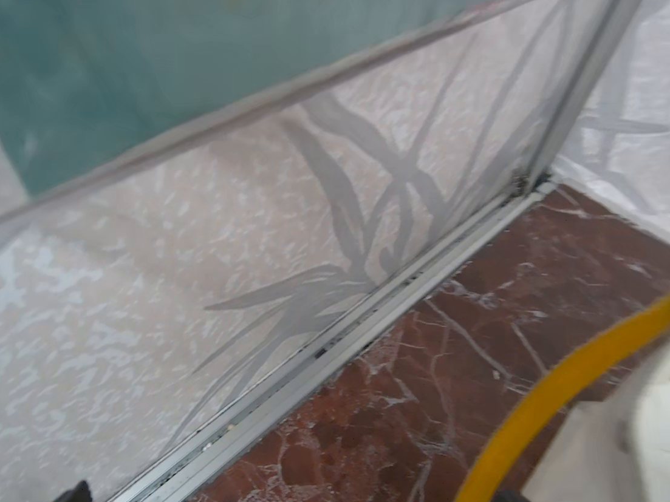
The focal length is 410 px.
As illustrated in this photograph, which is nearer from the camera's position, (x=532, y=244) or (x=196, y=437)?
(x=196, y=437)

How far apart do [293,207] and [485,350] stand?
24.6 centimetres

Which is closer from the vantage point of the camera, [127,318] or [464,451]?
[127,318]

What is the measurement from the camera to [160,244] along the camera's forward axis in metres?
0.240

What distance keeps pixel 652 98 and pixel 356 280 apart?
1.263ft

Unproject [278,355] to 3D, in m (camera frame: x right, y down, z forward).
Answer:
(-0.064, 0.107, 0.434)

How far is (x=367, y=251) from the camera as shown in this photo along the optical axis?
17.68 inches

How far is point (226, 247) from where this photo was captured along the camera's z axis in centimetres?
28.5

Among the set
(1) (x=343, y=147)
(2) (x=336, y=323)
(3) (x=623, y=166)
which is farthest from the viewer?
(3) (x=623, y=166)

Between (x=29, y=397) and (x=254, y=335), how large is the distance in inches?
7.41

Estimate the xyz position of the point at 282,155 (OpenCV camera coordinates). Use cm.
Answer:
(-3.7, -5.9, 27.4)

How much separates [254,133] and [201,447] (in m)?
0.303

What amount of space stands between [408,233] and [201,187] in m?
0.304

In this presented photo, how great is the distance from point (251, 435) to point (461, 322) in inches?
9.47

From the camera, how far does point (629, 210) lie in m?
0.577

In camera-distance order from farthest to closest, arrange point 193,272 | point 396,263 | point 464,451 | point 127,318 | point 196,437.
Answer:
point 396,263 → point 196,437 → point 464,451 → point 193,272 → point 127,318

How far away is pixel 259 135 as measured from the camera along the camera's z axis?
0.251 metres

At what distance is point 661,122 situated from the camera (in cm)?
52.1

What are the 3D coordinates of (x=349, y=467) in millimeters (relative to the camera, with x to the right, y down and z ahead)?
(11, 174, 343)

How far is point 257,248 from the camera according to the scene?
0.310 m

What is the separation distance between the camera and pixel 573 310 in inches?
18.24

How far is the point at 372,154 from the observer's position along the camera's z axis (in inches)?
13.79

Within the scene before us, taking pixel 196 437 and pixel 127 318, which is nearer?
pixel 127 318
